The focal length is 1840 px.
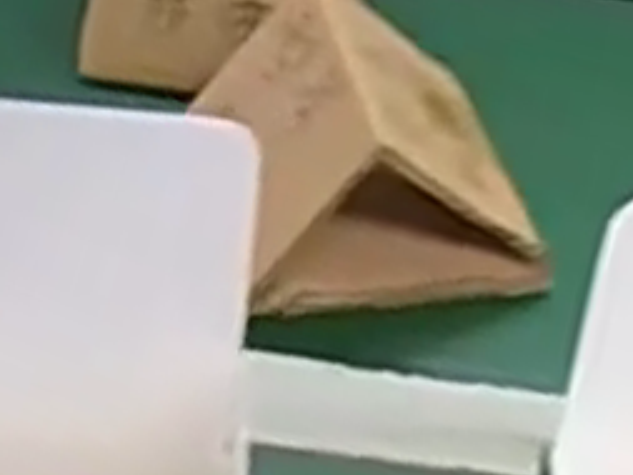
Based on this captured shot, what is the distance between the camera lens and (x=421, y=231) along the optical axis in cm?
60.9

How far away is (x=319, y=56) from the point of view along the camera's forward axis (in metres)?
0.627

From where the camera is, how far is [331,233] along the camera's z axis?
604mm

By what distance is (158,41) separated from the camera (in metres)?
0.695

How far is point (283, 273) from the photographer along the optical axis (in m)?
0.612

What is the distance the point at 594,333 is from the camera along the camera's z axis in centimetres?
39.1

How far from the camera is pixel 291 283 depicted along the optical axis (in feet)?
2.019

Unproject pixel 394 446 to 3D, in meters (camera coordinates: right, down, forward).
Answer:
(0.024, 0.064, 0.571)

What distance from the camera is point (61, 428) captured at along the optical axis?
0.413m

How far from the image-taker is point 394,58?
638mm
